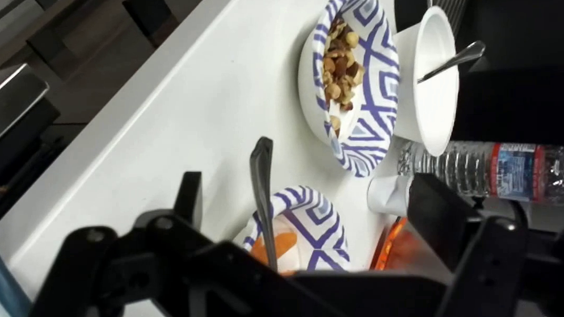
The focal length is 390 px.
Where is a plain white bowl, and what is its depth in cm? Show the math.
Pixel: (415, 110)
Endpoints: (426, 148), (427, 10)
Span in pixels = sqrt((427 - 426)^2 + (148 - 10)^2) = 138 px
Physical span: about 13.3 cm
Depth = focal length * physical span / span in pixels = 390 * 13.3 / 138 = 37.6 cm
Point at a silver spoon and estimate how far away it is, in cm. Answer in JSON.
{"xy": [471, 53], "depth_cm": 44.9}
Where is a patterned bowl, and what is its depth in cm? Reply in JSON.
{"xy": [361, 144], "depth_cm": 34.6}
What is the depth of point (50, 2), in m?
0.759
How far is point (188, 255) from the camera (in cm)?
9.5
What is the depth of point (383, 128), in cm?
35.7
